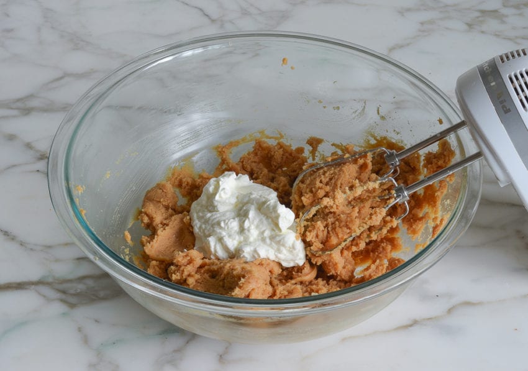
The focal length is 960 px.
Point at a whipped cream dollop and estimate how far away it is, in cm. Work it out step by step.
Pixel: (245, 222)
Edge pixels: (196, 200), (304, 251)
Span in pixels = √((304 − 196)² + (251 − 200)²) = 119 px
Real span ≈ 7.4 cm
Depth = focal length × real span ÷ span in pixels = 960 × 7.4 ÷ 119 = 59.7 cm
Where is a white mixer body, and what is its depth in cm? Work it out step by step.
Pixel: (499, 115)
Edge pixels: (491, 59), (527, 208)
Span in pixels = √((527 − 491)² + (208 − 59)²) = 153 px
Real span ≈ 8.5 cm
Depth = focal length × real span ÷ span in pixels = 960 × 8.5 ÷ 153 = 53.3 cm
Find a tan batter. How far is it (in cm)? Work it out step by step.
Pixel: (313, 228)
Edge pixels: (141, 243), (440, 198)
Span in pixels = √((440 − 141)² + (243 − 198)²) = 302 px
Real span ≈ 19.0 cm
Depth = focal length × real span ÷ span in pixels = 960 × 19.0 ÷ 302 = 60.4 cm
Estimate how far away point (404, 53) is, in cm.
79.5
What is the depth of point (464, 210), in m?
0.561
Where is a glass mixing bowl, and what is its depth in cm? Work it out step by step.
Pixel: (222, 113)
Edge pixels: (48, 172), (473, 144)
Span in pixels = √((473 − 48)² + (172 − 144)²) = 426 px
Real span ≈ 29.0 cm
Depth = focal length × real span ÷ span in pixels = 960 × 29.0 ÷ 426 = 65.4 cm
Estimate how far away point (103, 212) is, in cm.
61.8
